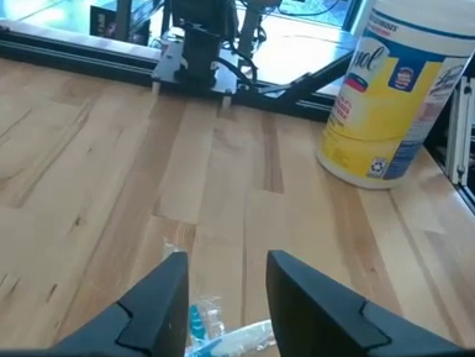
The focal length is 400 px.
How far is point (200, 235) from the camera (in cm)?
35.6
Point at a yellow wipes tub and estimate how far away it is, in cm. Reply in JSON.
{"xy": [429, 19], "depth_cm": 35.7}
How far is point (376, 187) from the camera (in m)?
0.461
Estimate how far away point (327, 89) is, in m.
0.615
